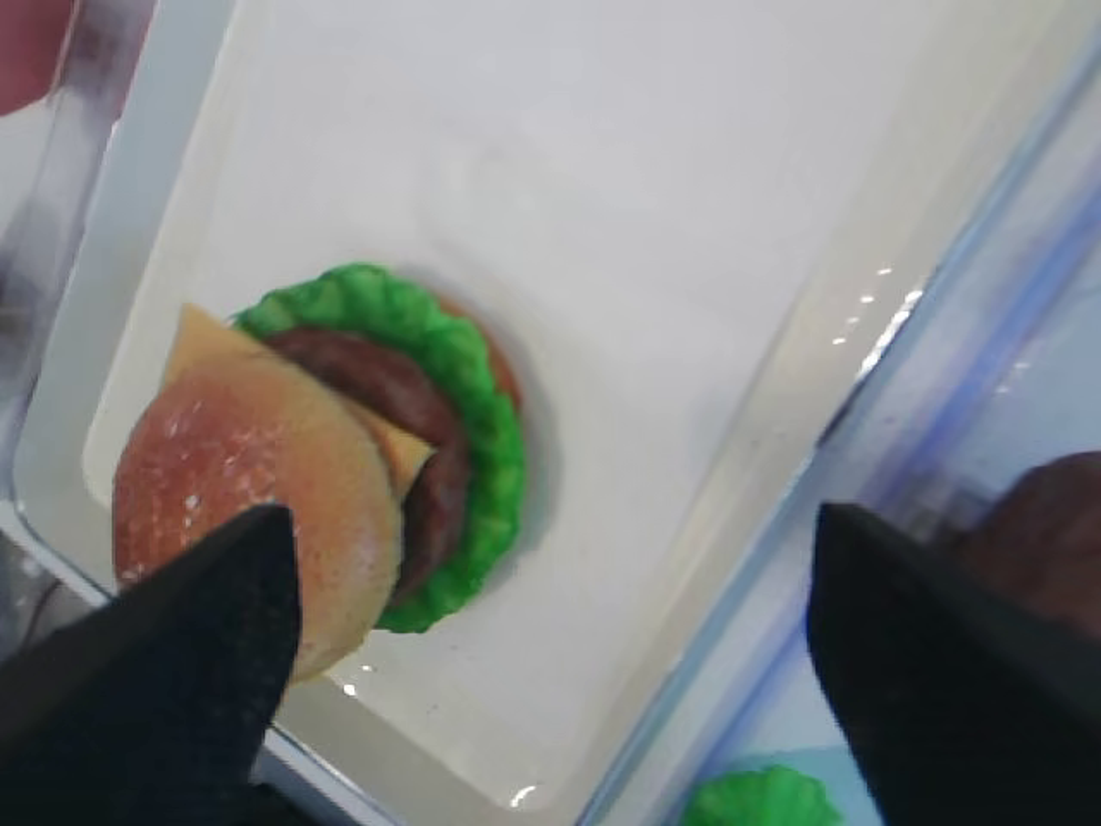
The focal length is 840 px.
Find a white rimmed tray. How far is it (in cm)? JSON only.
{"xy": [430, 138], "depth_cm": 27.3}
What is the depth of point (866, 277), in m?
0.234
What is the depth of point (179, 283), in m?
0.318
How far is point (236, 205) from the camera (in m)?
0.303
